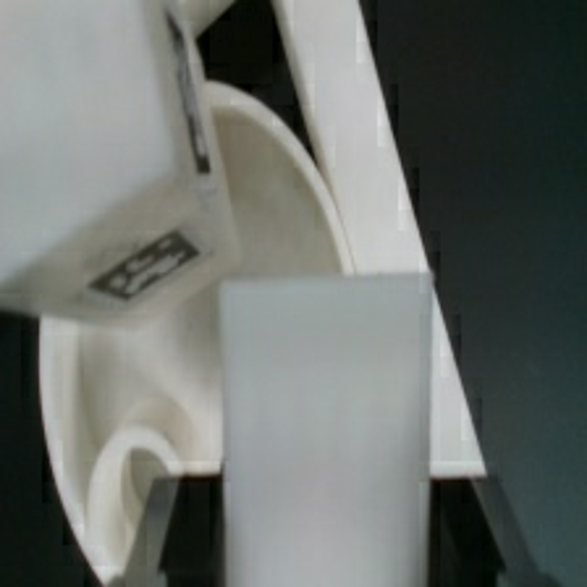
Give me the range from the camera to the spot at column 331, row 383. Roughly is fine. Around 7 cm.
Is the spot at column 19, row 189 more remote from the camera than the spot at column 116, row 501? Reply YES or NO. NO
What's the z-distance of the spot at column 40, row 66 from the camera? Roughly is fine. Estimated at 6 cm.
